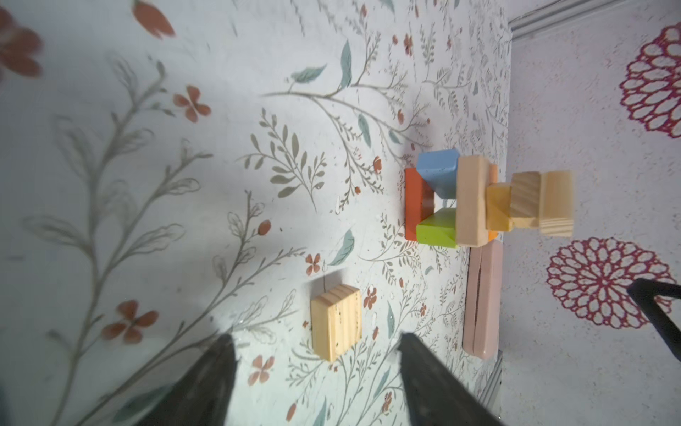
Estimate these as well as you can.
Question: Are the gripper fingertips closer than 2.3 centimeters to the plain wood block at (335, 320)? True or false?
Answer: False.

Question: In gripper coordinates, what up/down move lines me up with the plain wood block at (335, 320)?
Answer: 2.3 centimeters down.

